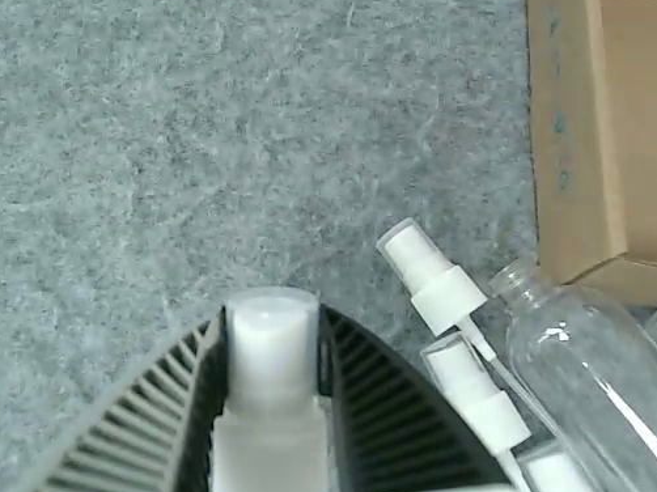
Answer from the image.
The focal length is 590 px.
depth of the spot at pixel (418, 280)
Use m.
0.219 metres.
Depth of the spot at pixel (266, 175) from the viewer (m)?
0.251 metres.
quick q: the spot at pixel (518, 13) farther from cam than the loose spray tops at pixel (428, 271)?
Yes.
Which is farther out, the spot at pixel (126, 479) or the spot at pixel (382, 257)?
The spot at pixel (382, 257).
